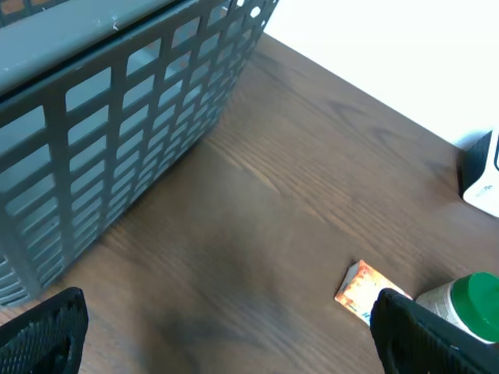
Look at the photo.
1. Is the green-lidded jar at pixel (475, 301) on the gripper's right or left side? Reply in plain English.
To grasp the green-lidded jar at pixel (475, 301), the jaws have to slide right.
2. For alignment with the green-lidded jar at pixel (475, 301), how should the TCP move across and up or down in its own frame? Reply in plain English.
To line the gripper up with the green-lidded jar at pixel (475, 301) in its own frame, it should move 24.4 cm to the right and 17.3 cm down.
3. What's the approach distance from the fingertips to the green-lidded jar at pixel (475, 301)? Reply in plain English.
The fingertips would come level with the green-lidded jar at pixel (475, 301) after a forward move of 17.5 cm.
